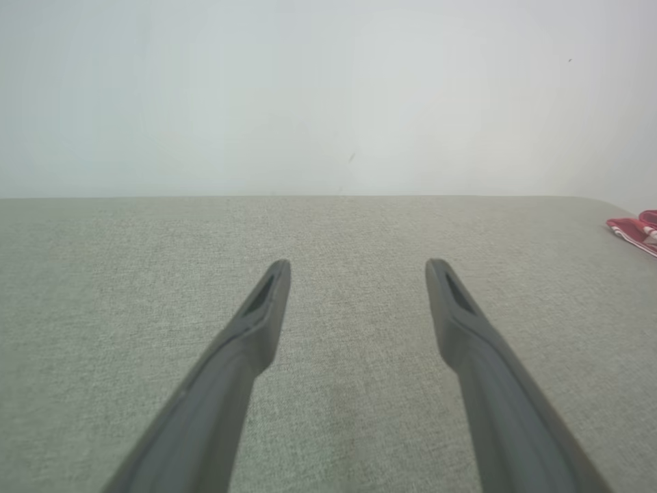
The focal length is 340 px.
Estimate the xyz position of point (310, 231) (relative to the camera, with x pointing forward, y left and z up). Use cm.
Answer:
(29.7, 1.5, 1.3)

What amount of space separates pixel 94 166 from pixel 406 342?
0.465 metres

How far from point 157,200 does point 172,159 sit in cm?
16.2

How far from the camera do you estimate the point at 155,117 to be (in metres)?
0.445

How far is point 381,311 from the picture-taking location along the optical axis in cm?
21.4

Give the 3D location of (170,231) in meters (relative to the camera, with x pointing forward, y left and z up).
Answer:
(0.273, 0.124, 0.012)

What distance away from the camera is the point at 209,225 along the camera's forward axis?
289mm

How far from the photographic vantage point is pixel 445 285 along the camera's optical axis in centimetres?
9.1

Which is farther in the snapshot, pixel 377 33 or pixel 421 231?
pixel 377 33

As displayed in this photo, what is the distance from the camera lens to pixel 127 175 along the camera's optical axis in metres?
0.470

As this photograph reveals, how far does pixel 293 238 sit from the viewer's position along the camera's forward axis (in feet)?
0.926

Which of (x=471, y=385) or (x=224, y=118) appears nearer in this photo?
(x=471, y=385)

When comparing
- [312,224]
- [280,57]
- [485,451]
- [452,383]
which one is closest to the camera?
[485,451]

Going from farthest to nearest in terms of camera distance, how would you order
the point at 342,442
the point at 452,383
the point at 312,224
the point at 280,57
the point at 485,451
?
1. the point at 280,57
2. the point at 312,224
3. the point at 452,383
4. the point at 342,442
5. the point at 485,451

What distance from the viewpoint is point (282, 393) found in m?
0.160

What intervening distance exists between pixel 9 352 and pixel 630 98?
999 millimetres

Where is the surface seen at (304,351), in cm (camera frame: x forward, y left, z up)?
(18.1, 1.3, -5.8)

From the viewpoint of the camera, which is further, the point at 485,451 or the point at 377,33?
the point at 377,33

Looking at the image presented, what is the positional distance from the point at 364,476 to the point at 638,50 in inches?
34.85

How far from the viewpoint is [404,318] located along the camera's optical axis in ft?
0.692

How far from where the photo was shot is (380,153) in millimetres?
559

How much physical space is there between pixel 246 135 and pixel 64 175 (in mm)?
238

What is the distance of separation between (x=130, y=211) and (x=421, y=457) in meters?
0.301
